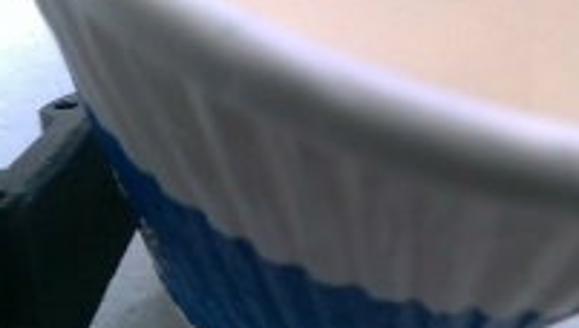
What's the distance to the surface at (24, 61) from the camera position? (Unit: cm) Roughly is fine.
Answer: Approximately 13 cm.
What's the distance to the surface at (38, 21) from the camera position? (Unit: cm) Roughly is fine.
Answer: Approximately 14 cm.
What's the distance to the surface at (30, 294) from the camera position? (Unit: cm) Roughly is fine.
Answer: Approximately 7 cm.
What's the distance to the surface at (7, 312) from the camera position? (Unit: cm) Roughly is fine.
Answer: Approximately 7 cm.
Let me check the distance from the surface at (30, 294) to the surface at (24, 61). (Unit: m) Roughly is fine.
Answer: Approximately 0.08 m.
